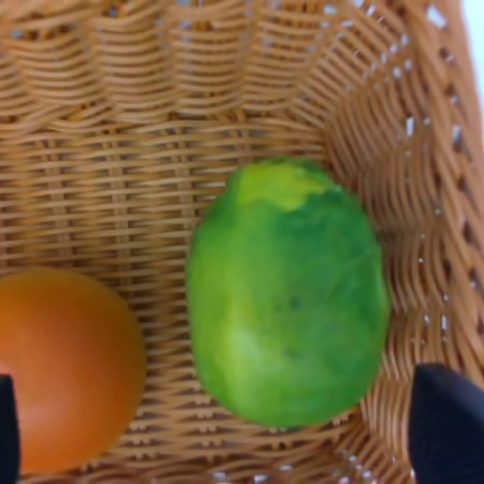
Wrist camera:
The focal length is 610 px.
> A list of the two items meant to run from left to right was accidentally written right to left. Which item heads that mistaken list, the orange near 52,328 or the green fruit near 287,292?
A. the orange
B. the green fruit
B. the green fruit
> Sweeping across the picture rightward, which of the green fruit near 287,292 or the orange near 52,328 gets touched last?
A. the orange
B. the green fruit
B. the green fruit
